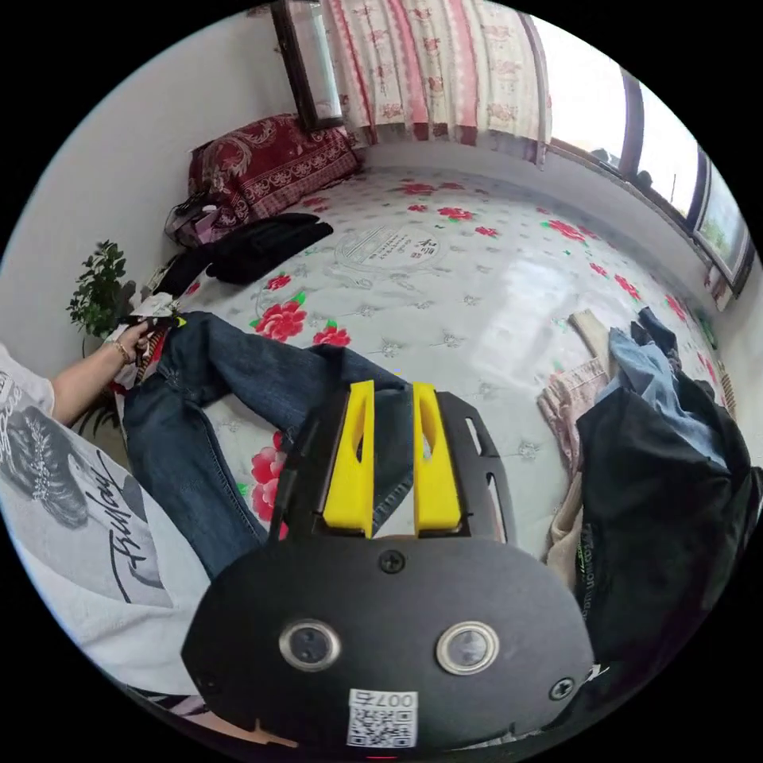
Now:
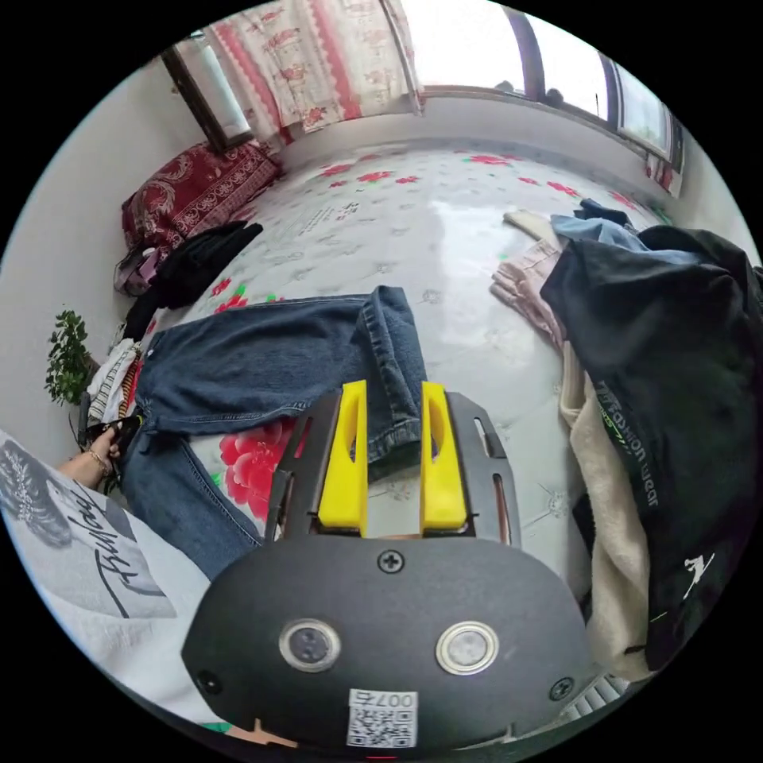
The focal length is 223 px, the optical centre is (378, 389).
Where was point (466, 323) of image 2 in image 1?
[506, 429]
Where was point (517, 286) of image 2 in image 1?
[560, 407]
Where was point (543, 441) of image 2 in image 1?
[529, 546]
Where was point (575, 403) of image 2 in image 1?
[565, 526]
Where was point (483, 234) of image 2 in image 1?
[546, 331]
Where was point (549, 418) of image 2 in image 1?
[540, 531]
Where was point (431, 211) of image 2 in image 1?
[505, 284]
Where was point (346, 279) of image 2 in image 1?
[411, 338]
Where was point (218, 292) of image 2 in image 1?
[275, 288]
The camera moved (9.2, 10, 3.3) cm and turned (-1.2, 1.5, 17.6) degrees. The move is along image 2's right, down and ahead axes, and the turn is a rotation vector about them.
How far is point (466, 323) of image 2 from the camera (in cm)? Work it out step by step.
In image 1: (506, 429)
Lens distortion: too large to triangulate
Depth by eye ≈ 34.0 cm
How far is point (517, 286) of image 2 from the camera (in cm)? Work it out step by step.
In image 1: (560, 407)
Lens distortion: too large to triangulate
Depth by eye ≈ 32.4 cm
